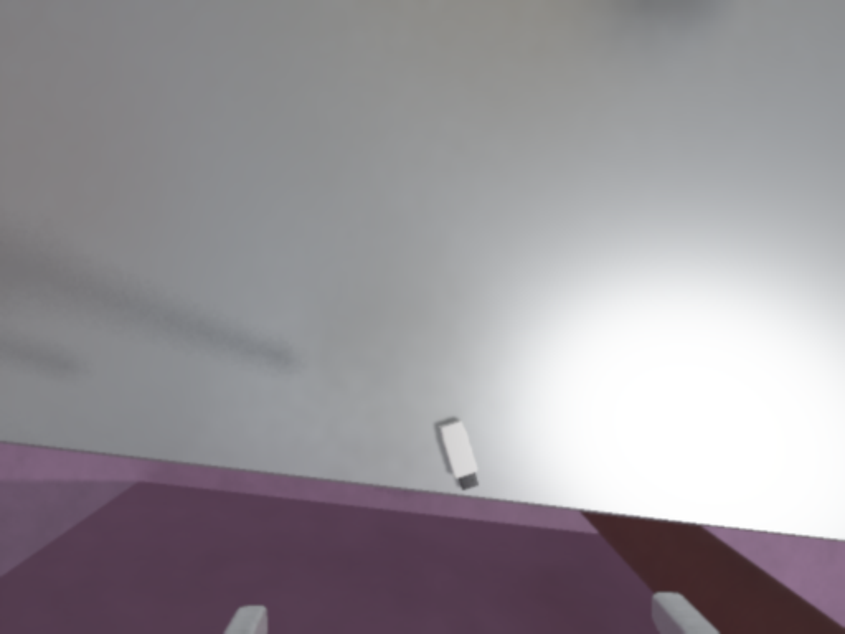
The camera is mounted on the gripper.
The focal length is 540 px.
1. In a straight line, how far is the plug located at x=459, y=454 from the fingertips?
approx 13.7 centimetres
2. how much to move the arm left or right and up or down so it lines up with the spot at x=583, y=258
I'd say 7.3 centimetres right and 8.6 centimetres up.
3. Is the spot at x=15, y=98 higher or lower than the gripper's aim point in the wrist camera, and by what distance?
Target offset 15.6 centimetres up.
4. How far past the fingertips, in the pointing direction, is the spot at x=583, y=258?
The spot at x=583, y=258 is 14.4 centimetres ahead.
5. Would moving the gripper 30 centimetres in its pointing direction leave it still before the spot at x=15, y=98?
Nope
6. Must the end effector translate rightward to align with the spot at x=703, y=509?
Yep
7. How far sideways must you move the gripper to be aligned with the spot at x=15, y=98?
Roughly 18.5 centimetres left.
